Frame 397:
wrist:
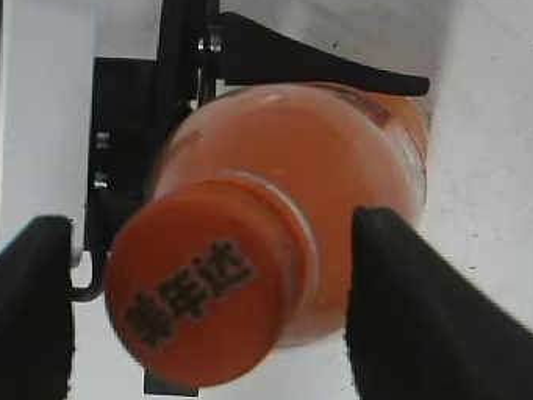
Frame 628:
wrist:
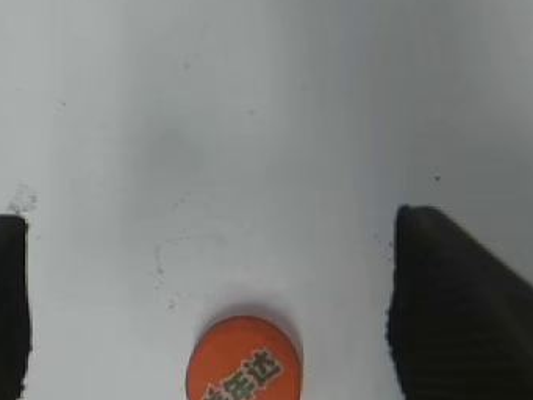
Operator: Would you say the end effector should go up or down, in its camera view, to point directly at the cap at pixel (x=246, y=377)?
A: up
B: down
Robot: B: down
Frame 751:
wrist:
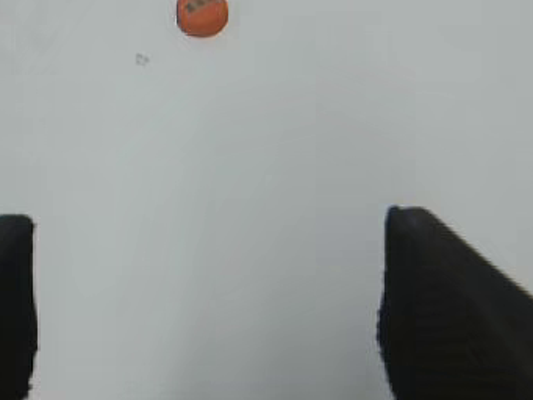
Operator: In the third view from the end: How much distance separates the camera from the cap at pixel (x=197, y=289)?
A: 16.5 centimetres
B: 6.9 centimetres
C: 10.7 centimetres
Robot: C: 10.7 centimetres
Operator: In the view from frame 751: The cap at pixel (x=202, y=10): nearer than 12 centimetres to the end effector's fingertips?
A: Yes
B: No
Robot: B: No
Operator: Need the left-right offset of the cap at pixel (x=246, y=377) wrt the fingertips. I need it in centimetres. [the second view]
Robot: Right: 0.8 centimetres.
